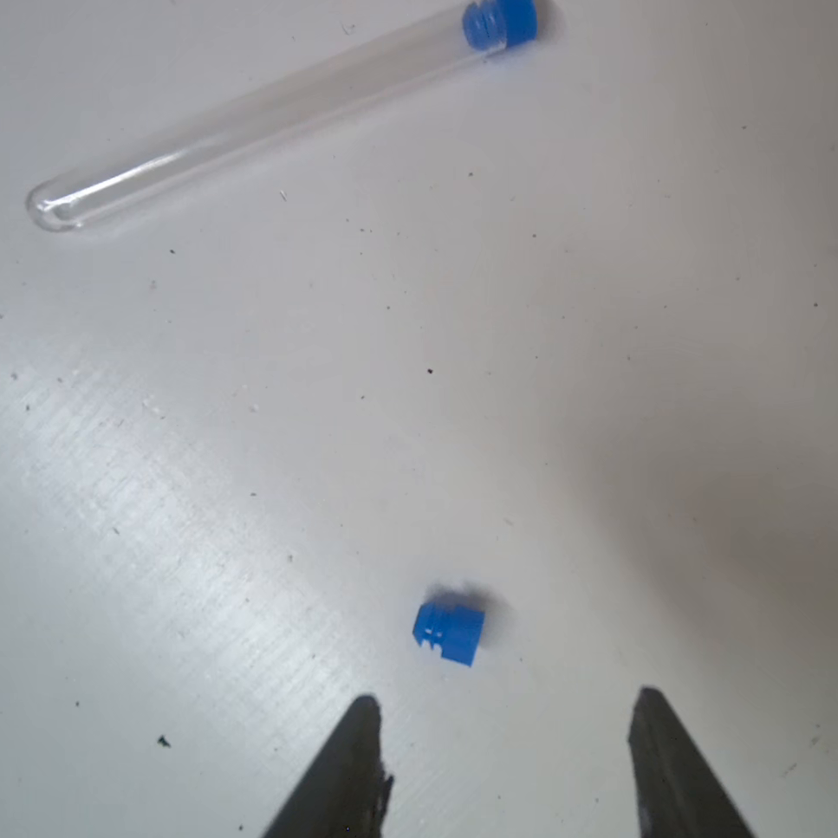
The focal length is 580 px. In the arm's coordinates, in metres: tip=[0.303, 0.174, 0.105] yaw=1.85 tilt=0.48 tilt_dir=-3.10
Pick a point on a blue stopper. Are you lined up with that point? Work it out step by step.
Blue stopper: at (449, 623)
Where the gripper would land: (460, 559)
Error right in the picture: about -0.004 m
Error up in the picture: about -0.017 m
Picture right, in the arm's axes = (cos(yaw), sin(yaw)) = (cos(1.85), sin(1.85)) = (-0.276, 0.961)
Picture up, in the arm's axes = (-sin(yaw), cos(yaw)) = (-0.961, -0.276)
Move = error right * picture right + error up * picture up = -0.004 * (-0.276, 0.961) + (-0.017) * (-0.961, -0.276) = (0.017, 0.001) m
Goal = tip + move = (0.303, 0.174) + (0.017, 0.001) = (0.320, 0.175) m
Distance to move = sqrt(0.017^2 + 0.001^2) = 0.017 m
Lined up (within 0.02 m)? 0.017 < 0.02, so yes
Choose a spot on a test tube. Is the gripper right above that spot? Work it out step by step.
Test tube: at (490, 24)
Where the gripper would land: (460, 559)
Error right in the picture: about 0.007 m
Error up in the picture: about 0.160 m
Picture right, in the arm's axes = (cos(yaw), sin(yaw)) = (cos(1.85), sin(1.85)) = (-0.276, 0.961)
Picture up, in the arm's axes = (-sin(yaw), cos(yaw)) = (-0.961, -0.276)
Move = error right * picture right + error up * picture up = 0.007 * (-0.276, 0.961) + 0.160 * (-0.961, -0.276) = (-0.156, -0.037) m
Goal = tip + move = (0.303, 0.174) + (-0.156, -0.037) = (0.147, 0.137) m
Distance to move = sqrt((-0.156)^2 + (-0.037)^2) = 0.160 m
Lined up (within 0.02 m)? 0.160 >= 0.02, so no
